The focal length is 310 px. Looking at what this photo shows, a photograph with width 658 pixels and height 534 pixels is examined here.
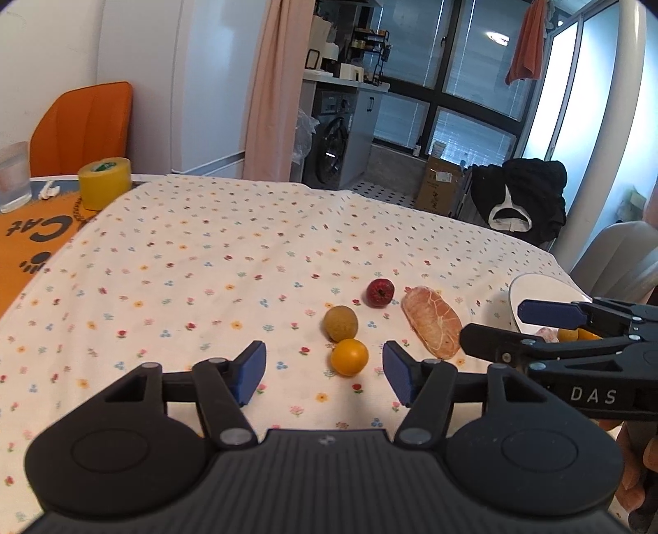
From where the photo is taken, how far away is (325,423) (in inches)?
6.65

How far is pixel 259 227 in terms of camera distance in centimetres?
33.3

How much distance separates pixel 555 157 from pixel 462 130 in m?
1.12

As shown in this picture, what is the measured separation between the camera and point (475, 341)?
0.16m

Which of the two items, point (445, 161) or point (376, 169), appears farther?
point (376, 169)

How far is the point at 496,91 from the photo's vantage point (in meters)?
1.93

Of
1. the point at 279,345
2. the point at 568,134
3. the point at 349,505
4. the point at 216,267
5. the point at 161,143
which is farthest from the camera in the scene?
the point at 568,134

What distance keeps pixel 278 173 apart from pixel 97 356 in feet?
3.75

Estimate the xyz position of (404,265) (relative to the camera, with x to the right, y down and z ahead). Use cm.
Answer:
(8.1, -1.0, 31.4)

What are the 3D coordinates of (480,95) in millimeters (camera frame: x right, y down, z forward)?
(1304, -1522, 2015)

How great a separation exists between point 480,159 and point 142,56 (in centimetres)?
259.5

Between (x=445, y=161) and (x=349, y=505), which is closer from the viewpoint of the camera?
(x=349, y=505)

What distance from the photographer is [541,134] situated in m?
1.58

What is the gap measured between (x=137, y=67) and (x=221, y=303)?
3.050 feet

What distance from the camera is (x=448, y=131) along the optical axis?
91.66 inches

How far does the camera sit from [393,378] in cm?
12.1

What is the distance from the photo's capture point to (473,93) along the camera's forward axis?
6.661ft

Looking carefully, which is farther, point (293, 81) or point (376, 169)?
point (376, 169)

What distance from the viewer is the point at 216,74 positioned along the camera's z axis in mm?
738

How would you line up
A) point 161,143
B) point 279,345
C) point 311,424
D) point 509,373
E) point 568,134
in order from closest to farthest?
1. point 509,373
2. point 311,424
3. point 279,345
4. point 161,143
5. point 568,134

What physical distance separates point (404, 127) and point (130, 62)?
2346 millimetres

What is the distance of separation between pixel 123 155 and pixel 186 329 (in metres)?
0.79

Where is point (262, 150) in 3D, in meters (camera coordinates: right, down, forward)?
(-0.240, -0.474, 1.077)
